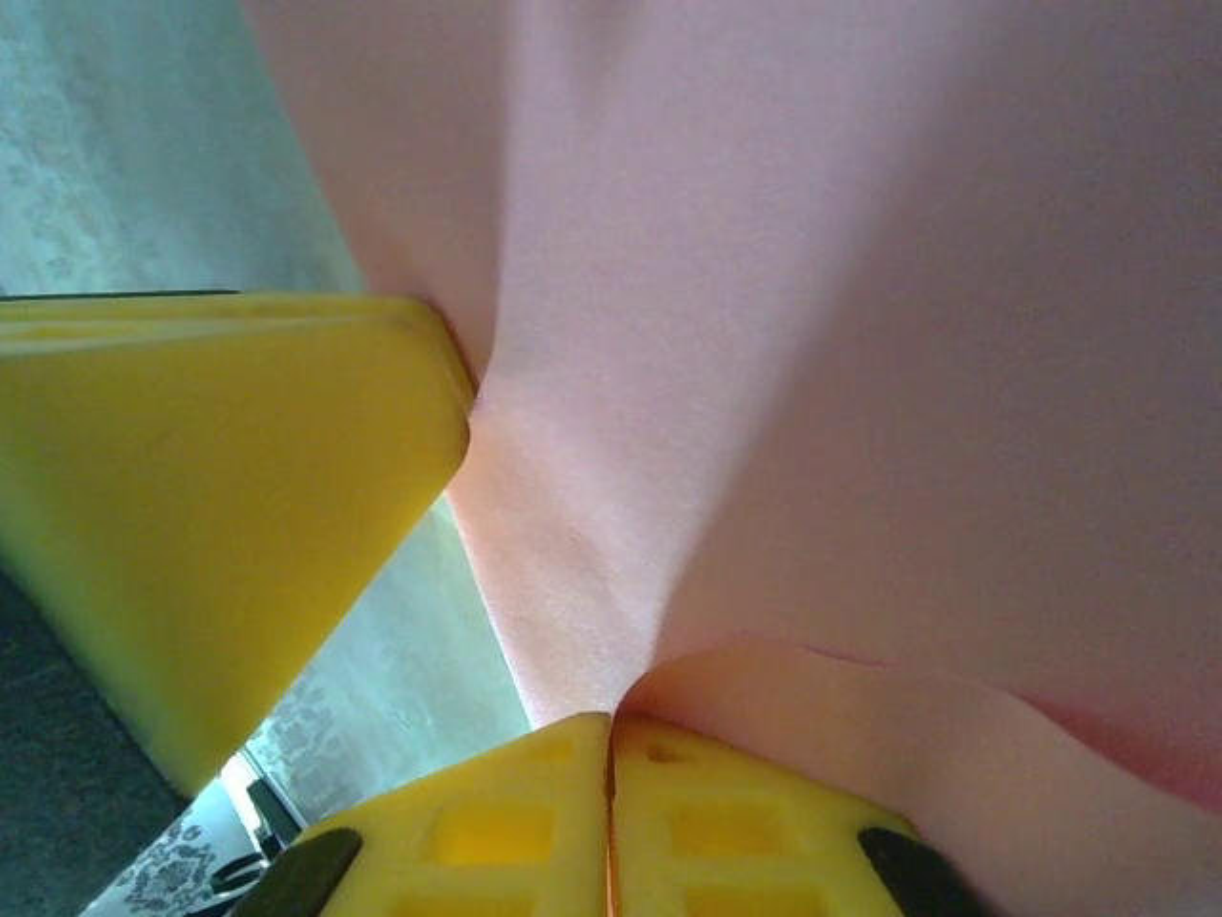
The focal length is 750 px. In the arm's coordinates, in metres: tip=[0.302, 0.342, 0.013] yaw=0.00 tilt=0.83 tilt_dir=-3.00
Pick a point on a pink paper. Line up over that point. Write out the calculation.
Pink paper: pixel (829, 295)
Going straight down, the gripper lands at: (632, 737)
Gap right in the image ≈ 0.018 m
Gap up in the image ≈ 0.063 m
Image right, in the arm's axes = (cos(yaw), sin(yaw)) = (cos(0.00), sin(0.00)) = (1.000, 0.000)
Image up, in the arm's axes = (-sin(yaw), cos(yaw)) = (0.000, 1.000)
Move = gap right * image right + gap up * image up = 0.018 * (1.000, 0.000) + 0.063 * (0.000, 1.000) = (0.018, 0.063) m
Target = tip + move = (0.302, 0.342) + (0.018, 0.063) = (0.320, 0.405) m
Length of the move = sqrt(0.018^2 + 0.063^2) = 0.066 m
Lined up before the move (within 0.02 m)? 0.066 >= 0.02, so no
